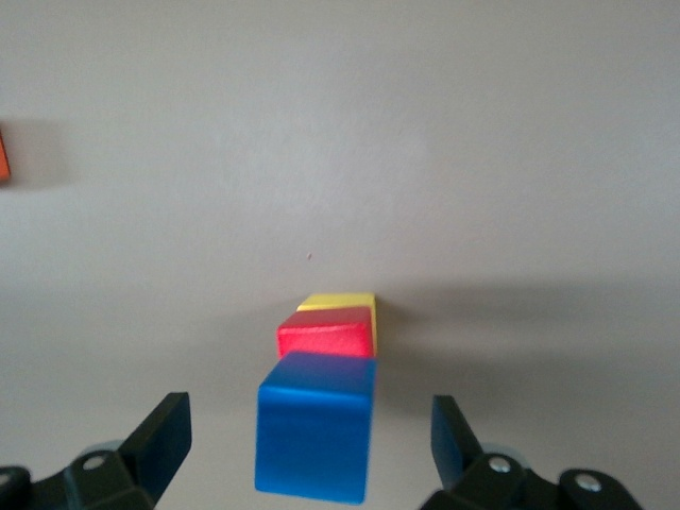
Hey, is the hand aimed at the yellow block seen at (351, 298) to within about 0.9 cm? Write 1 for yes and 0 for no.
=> 0
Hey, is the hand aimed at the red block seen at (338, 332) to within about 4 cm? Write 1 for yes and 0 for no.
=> 1
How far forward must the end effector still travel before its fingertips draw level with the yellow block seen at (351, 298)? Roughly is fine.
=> Something like 14 cm.
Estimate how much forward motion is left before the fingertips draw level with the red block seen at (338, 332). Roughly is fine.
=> About 5 cm, forward only.
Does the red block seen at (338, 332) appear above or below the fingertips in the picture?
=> In the picture, the red block seen at (338, 332) is above the fingertips.
